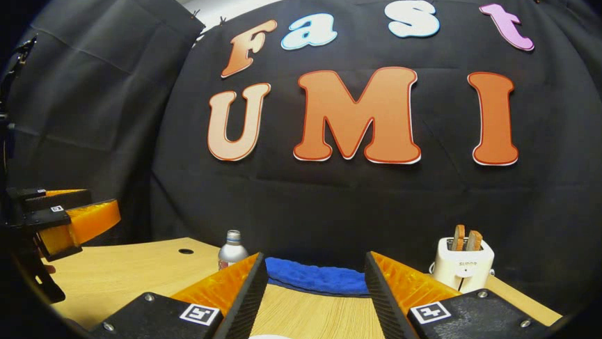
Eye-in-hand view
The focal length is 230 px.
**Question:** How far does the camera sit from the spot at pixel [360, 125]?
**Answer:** approximately 24.7 inches

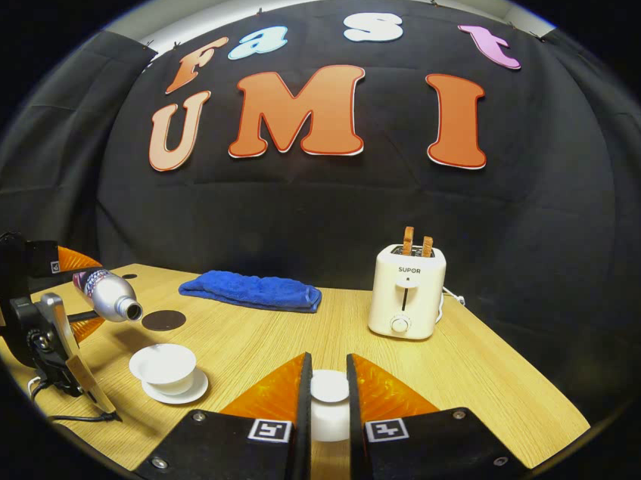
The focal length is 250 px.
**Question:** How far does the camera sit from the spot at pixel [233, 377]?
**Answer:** approximately 10.9 inches

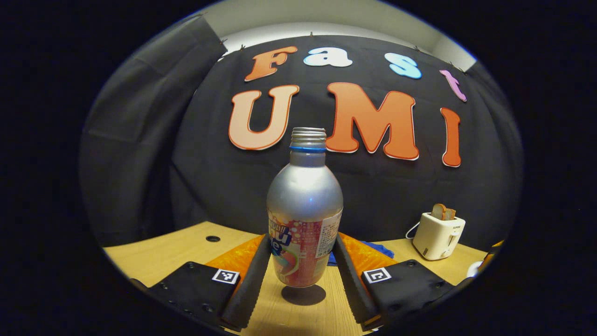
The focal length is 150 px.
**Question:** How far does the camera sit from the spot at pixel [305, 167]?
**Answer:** approximately 4.0 inches

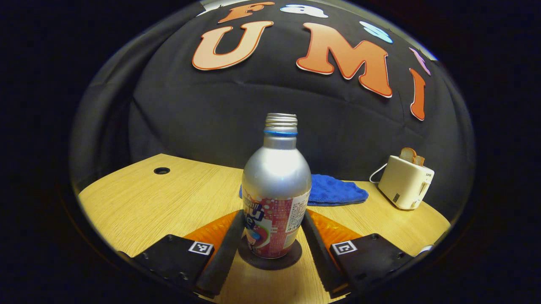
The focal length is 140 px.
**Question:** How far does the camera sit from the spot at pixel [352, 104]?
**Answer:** approximately 13.8 inches

